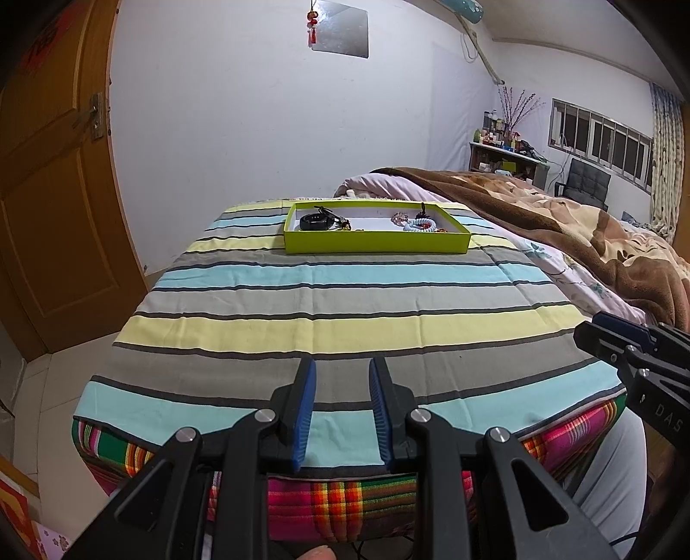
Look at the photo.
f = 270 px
**Question:** Please report the distance between the lens and pixel (x=485, y=328).
**Answer:** 24.4 centimeters

**Question:** Taking depth into account, what's the distance between pixel (x=485, y=328) and pixel (x=420, y=458)?
**Answer:** 22.0 centimeters

**Question:** 30 centimeters: is pixel (x=542, y=238) farther than that from the camera? (Y/N)
**Answer:** Y

